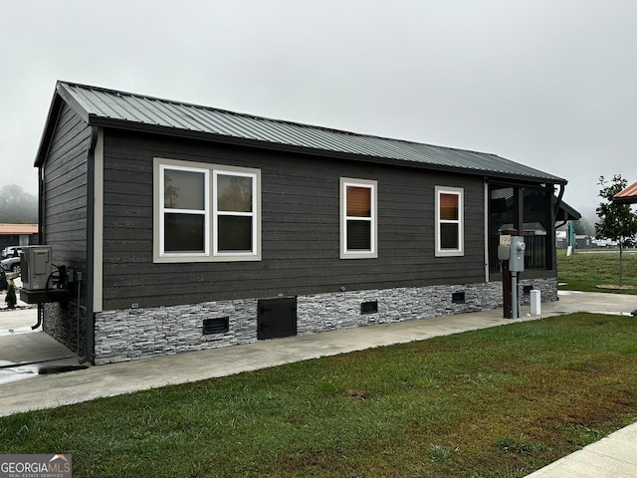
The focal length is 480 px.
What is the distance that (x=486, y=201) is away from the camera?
1130cm

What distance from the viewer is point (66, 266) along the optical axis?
7.44 meters

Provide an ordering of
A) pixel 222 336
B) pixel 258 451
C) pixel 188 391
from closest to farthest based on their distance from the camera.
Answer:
1. pixel 258 451
2. pixel 188 391
3. pixel 222 336

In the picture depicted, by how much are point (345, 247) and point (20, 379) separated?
5432 mm

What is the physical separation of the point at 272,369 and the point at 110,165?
3.43 meters

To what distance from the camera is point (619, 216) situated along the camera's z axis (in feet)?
56.0

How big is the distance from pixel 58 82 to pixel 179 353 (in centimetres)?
471

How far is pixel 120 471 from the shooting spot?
9.80ft

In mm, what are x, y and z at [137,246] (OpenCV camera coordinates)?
(-2486, 103, 6586)

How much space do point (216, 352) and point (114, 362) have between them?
4.48 feet

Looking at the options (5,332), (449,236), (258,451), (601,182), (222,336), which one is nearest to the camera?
(258,451)

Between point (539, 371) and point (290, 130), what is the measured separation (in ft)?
20.3

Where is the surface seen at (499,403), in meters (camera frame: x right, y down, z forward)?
(1.62, 1.48, 4.29)

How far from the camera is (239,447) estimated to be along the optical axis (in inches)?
131

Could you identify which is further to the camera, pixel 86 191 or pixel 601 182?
pixel 601 182

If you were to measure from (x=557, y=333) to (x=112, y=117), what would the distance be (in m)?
7.44

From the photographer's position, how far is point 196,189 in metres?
7.17

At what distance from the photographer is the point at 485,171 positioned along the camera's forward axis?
1093 cm

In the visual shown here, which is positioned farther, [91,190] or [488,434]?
[91,190]

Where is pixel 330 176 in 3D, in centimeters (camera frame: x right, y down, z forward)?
(23, -114, 875)

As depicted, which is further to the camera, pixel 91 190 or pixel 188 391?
pixel 91 190

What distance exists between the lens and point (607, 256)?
1040 inches

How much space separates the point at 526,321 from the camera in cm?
937
